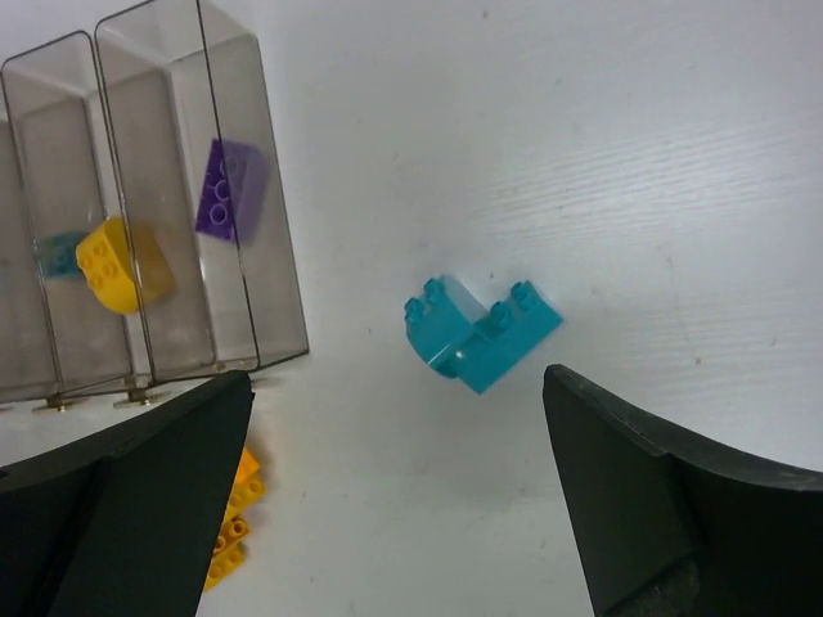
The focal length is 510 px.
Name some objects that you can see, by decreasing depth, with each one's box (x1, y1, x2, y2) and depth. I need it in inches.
1. clear plastic bin: [0, 96, 58, 402], 16.8 in
2. clear plastic bin: [1, 32, 135, 396], 15.5 in
3. teal toy block: [35, 231, 87, 279], 14.9 in
4. clear plastic bin: [95, 0, 307, 380], 14.1 in
5. yellow toy block: [76, 217, 175, 314], 13.4 in
6. purple toy block: [195, 139, 269, 242], 12.8 in
7. teal toy block: [405, 275, 563, 393], 10.3 in

